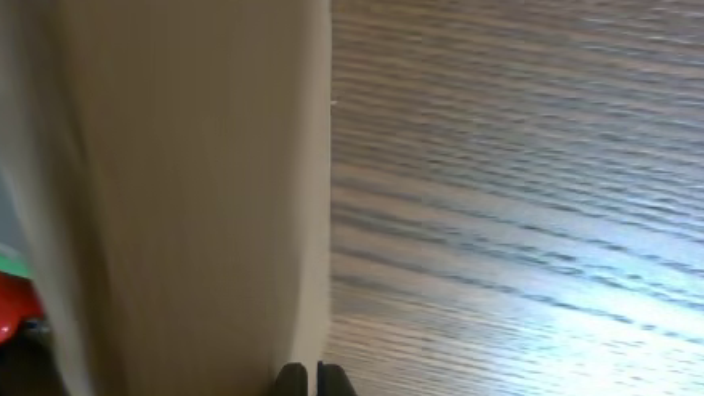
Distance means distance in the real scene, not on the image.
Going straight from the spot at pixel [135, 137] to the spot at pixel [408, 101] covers 7.2 centimeters.
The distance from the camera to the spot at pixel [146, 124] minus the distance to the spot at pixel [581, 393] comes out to -2.5 centimeters.
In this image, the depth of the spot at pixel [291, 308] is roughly 15.6 centimeters.
